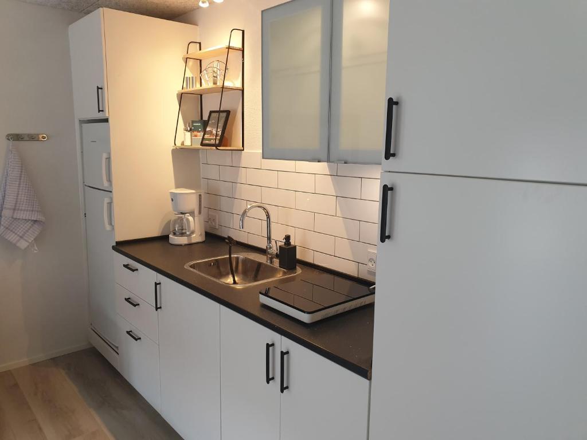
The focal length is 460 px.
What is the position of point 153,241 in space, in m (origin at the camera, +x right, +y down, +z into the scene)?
(-0.89, 0.14, 2.90)

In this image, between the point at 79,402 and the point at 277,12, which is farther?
the point at 79,402

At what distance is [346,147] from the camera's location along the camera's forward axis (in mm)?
1646

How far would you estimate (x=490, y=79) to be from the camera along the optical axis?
95cm

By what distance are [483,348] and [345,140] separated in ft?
2.90

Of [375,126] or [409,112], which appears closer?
[409,112]

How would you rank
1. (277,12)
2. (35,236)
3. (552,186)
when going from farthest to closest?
(35,236) → (277,12) → (552,186)

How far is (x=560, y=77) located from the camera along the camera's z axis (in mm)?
853

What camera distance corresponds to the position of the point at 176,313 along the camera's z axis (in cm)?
221

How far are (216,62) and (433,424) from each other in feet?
7.46

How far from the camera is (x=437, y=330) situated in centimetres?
110

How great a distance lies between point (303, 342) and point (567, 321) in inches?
31.6

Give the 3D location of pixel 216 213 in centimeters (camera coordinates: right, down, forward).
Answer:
(-50, -4, 298)

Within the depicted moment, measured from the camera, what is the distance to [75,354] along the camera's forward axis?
334cm

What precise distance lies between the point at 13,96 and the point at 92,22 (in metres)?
0.76

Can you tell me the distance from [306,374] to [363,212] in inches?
31.4

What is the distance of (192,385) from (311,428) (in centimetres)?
85

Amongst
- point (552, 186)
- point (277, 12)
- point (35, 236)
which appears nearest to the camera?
point (552, 186)

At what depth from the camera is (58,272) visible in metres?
3.24

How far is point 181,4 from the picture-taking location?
2.80m

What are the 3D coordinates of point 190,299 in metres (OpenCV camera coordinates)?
(-0.46, 0.36, 2.07)

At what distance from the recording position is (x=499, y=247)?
3.16ft

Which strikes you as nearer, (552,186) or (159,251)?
(552,186)
